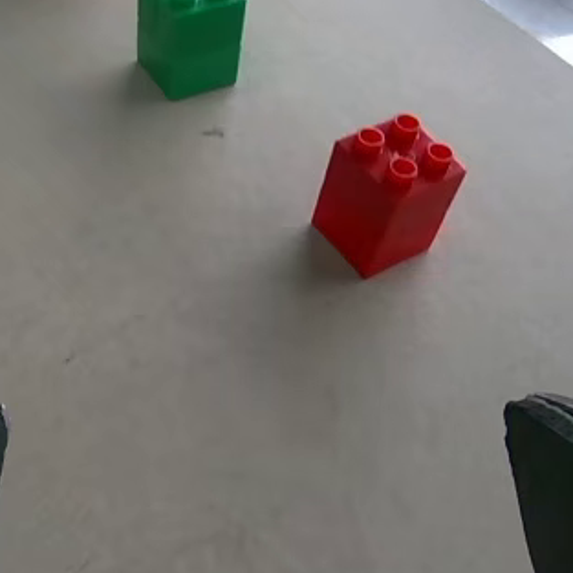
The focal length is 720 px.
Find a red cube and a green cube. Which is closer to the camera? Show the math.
Red cube: at (394, 180), depth ≈ 21.4 cm
Green cube: at (191, 32), depth ≈ 26.8 cm
Comparison: 21.4 < 26.8
Answer: red cube
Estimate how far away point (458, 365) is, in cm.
21.4
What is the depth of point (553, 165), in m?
0.28
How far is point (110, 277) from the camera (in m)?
0.22
